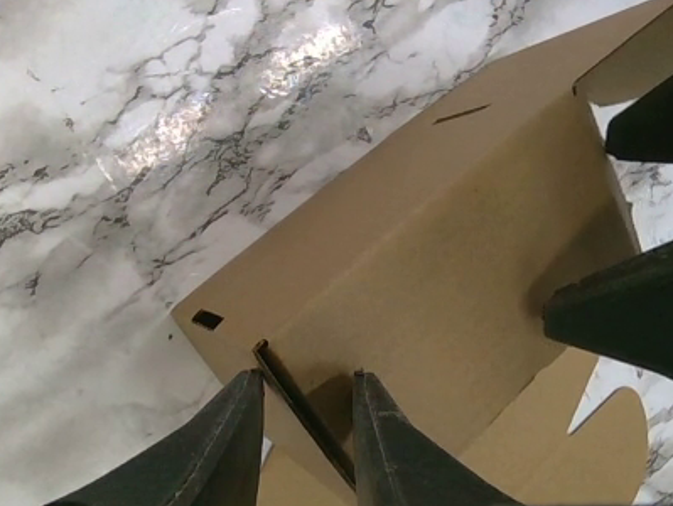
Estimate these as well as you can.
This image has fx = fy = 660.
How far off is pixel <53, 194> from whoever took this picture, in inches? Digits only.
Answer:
8.5
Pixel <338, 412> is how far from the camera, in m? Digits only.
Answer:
0.146
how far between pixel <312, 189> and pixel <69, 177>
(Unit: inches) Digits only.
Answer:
3.4
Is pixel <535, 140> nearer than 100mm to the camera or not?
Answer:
No.
